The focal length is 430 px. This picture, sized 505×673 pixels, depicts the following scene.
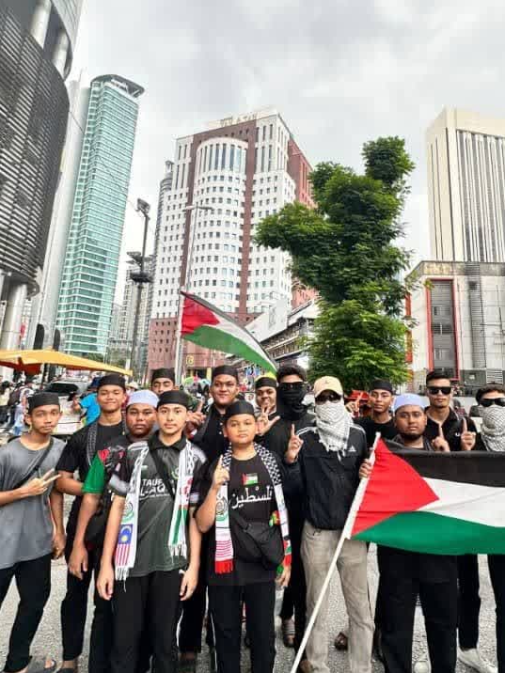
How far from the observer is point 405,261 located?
666 inches

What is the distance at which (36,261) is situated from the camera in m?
26.4

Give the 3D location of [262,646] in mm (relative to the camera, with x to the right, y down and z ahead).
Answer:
(92, 1887, 2746)

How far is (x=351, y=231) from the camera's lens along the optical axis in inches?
657

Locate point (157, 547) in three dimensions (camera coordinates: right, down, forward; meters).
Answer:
(-0.55, 1.27, 2.77)

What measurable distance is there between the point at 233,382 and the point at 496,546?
235cm

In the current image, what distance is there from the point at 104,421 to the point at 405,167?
1718 centimetres

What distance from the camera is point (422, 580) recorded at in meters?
2.84

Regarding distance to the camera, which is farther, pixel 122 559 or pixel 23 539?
pixel 23 539

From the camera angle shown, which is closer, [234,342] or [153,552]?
[153,552]

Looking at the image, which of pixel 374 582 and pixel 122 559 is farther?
pixel 374 582

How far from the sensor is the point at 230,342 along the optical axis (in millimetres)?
7178

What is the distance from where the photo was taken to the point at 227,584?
9.00 ft

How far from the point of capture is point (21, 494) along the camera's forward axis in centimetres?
318

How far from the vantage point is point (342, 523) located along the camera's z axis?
118 inches

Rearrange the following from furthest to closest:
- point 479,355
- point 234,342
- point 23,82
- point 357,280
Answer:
point 479,355 → point 23,82 → point 357,280 → point 234,342

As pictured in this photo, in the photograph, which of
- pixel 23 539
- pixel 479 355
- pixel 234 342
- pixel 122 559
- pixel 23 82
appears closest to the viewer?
pixel 122 559

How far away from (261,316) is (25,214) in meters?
55.7

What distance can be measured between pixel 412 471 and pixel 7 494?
2.76 m

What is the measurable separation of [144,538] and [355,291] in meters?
14.5

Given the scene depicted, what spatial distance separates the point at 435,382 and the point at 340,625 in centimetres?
229

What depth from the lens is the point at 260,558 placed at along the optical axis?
276cm

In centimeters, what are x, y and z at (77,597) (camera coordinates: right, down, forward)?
(-118, 180, 327)
